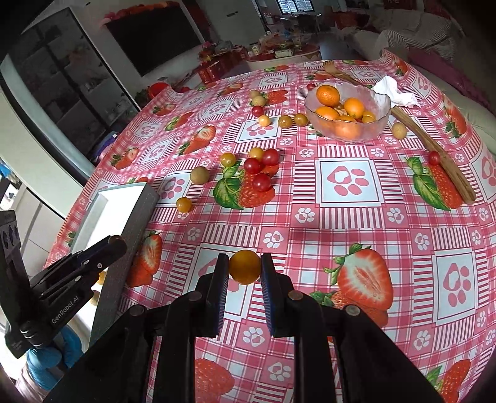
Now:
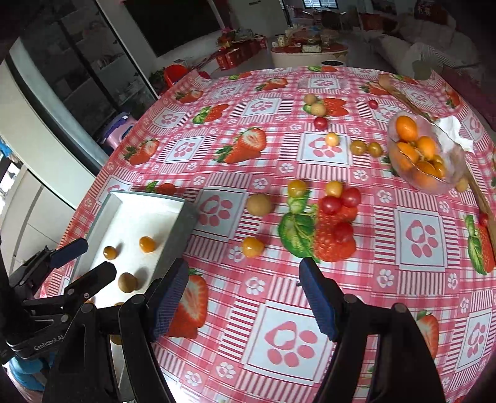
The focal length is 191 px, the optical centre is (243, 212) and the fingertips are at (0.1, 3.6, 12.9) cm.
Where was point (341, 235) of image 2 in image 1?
[258, 185]
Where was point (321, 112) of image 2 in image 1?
[260, 102]
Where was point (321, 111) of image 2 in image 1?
[260, 101]
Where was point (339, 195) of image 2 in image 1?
[260, 157]
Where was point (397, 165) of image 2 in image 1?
[319, 126]
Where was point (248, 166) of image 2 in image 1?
[199, 153]
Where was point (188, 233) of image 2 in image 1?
[150, 206]
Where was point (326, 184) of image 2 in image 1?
[251, 152]
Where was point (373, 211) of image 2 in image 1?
[294, 165]
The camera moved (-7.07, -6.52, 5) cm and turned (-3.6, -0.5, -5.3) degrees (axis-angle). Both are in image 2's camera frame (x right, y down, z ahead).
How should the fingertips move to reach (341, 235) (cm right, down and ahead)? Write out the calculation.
Match in image 1: (258, 185)
Lens distortion: too large to triangulate
Depth ≈ 16.1 cm
Right of the camera ≈ 9.2 cm
Down from the camera ≈ 2.2 cm
From the fingertips = (right, down, depth) - fingertips = (9.2, 2.2, 16.1) - (0.1, 3.6, 12.9) = (9.1, -1.4, 3.2) cm
Between the fingers? no
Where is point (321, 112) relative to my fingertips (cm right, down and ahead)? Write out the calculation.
Match in image 1: (260, 102)
Lens distortion: too large to triangulate
Depth ≈ 25.9 cm
Right of the camera ≈ 12.7 cm
Down from the camera ≈ -16.1 cm
From the fingertips = (right, down, depth) - fingertips = (12.7, -16.1, 25.9) - (0.1, 3.6, 12.9) = (12.6, -19.7, 13.0) cm
Between the fingers? no
